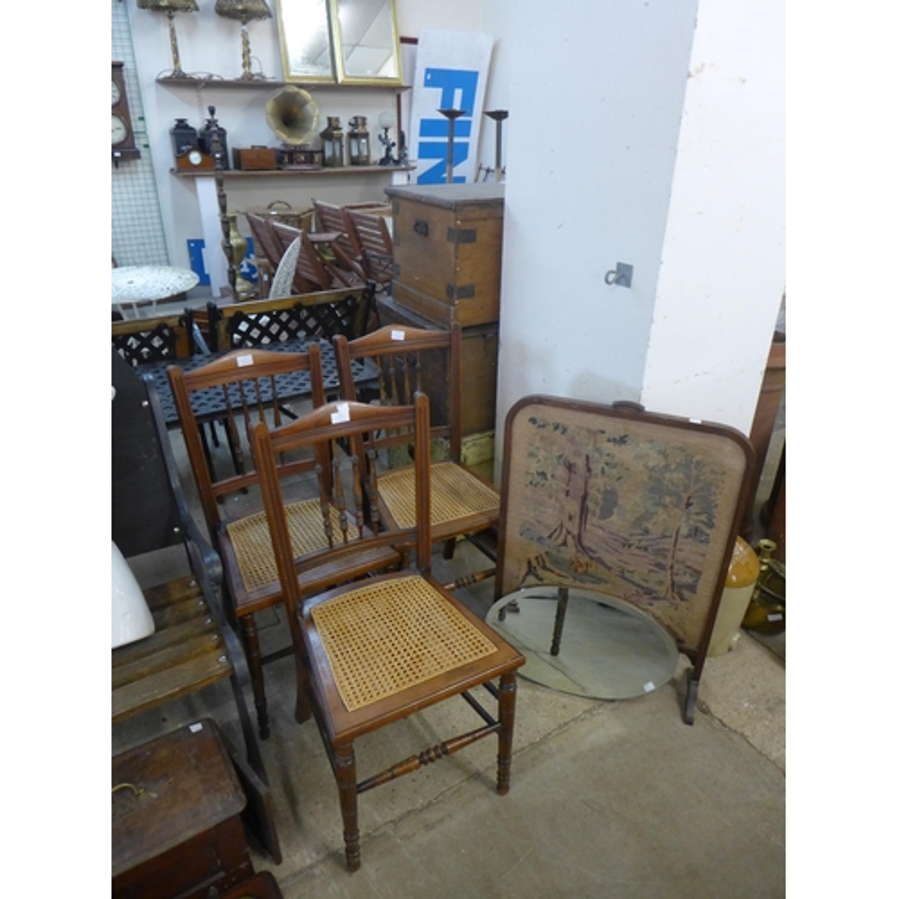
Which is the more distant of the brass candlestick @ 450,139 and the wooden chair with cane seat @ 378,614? The brass candlestick
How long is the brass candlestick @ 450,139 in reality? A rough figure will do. Around 1 foot
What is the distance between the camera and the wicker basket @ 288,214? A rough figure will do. Around 16 feet
